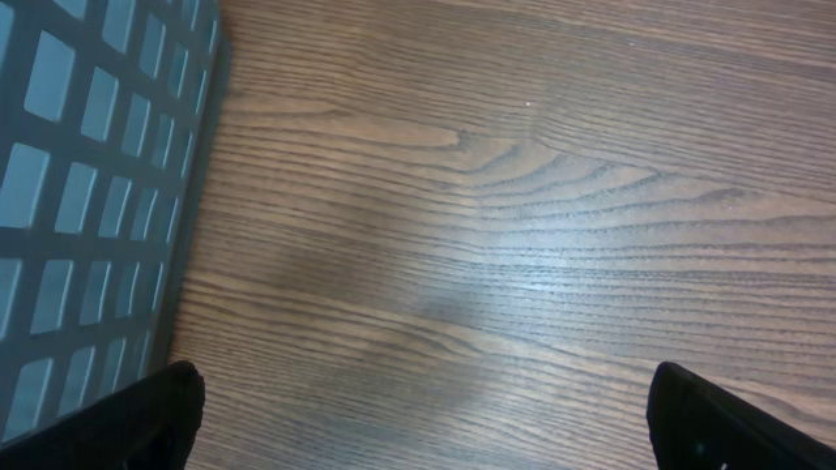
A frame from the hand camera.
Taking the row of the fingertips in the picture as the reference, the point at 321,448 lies below it.
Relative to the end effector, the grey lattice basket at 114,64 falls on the left.
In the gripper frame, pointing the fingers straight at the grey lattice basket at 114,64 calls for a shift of 12 centimetres left and 6 centimetres up.
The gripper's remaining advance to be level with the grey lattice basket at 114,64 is 10 centimetres.
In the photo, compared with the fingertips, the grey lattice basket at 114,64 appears higher.
